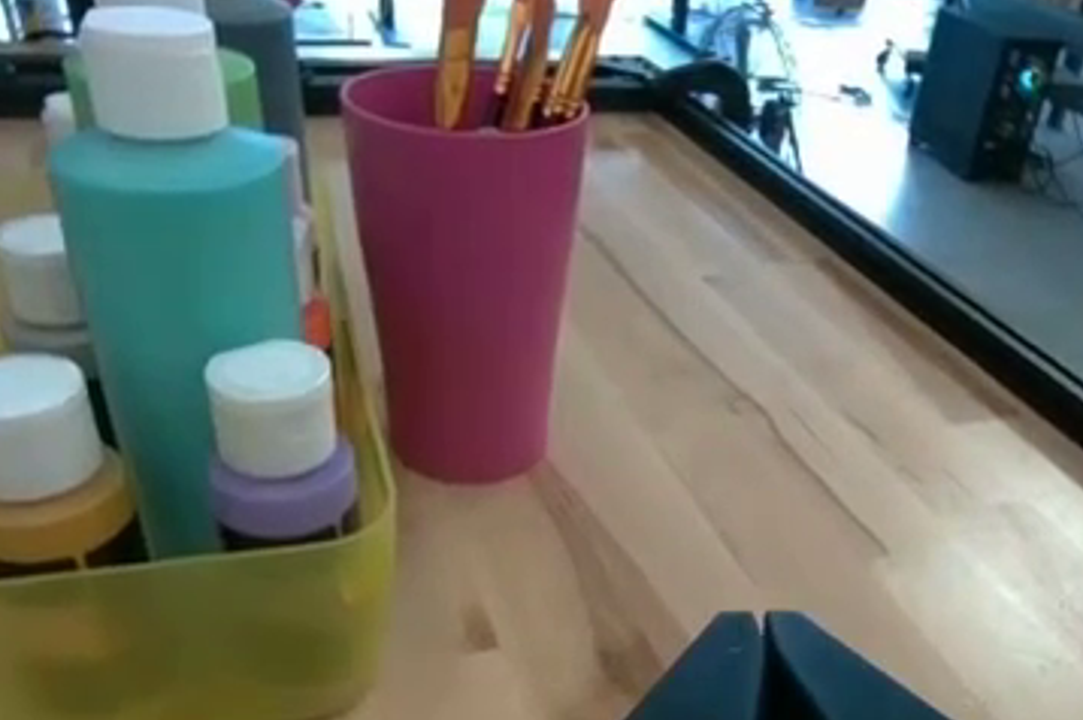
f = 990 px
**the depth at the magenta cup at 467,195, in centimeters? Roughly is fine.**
29 cm.

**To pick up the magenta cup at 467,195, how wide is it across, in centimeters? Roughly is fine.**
6 cm.

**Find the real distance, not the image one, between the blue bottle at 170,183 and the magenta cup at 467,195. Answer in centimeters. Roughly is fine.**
10 cm.

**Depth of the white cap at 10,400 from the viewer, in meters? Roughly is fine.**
0.20 m.

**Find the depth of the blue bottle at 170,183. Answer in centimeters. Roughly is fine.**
21 cm.

